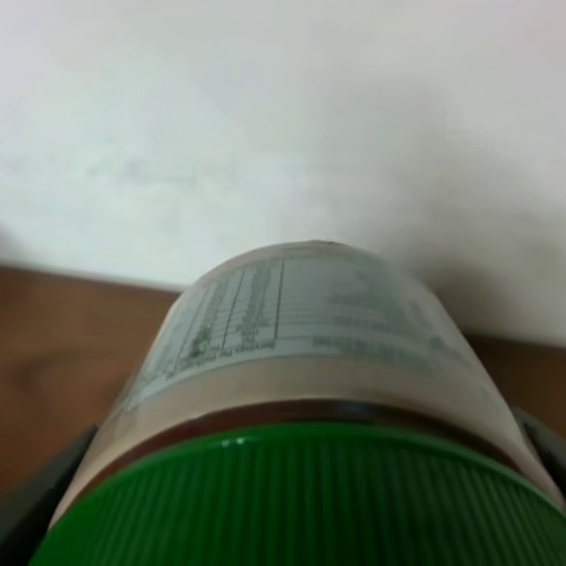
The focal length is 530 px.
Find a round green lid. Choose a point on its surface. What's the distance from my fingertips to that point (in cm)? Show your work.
Where the fingertips would meet: at (294, 465), depth ≈ 9.5 cm
Round green lid: at (279, 493), depth ≈ 4.9 cm
Forward = object depth − fingertip depth = 4.9 − 9.5 = -4.6 cm
Right of the fingertips ≈ -0.1 cm
Down from the fingertips ≈ -1.4 cm
Distance = √(forward² + right² + down²) = √((-4.6)² + (-0.1)² + (-1.4)²) = 4.8 cm
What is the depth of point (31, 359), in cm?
45.0
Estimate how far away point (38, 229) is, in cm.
45.5
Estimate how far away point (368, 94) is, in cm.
27.6
